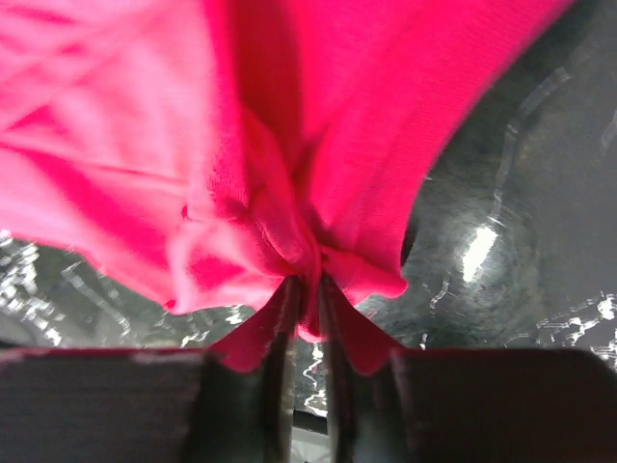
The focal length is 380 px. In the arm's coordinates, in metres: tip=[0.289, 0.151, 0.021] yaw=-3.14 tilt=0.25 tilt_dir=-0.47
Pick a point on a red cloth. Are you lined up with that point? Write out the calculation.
Red cloth: pixel (222, 149)
Going straight down, the gripper lands at: (307, 284)
Gap right in the image ≈ -0.028 m
Gap up in the image ≈ 0.055 m
Image right, in the arm's axes = (cos(yaw), sin(yaw)) = (cos(-3.14), sin(-3.14)) = (-1.000, -0.002)
Image up, in the arm's axes = (-sin(yaw), cos(yaw)) = (0.002, -1.000)
Move = gap right · image right + gap up · image up = -0.028 · (-1.000, -0.002) + 0.055 · (0.002, -1.000) = (0.028, -0.055) m
Target = tip + move = (0.289, 0.151) + (0.028, -0.055) = (0.317, 0.096) m
Distance to move = √(0.028² + (-0.055)²) = 0.062 m
Lined up (within 0.02 m)? 0.062 ≥ 0.02, so no
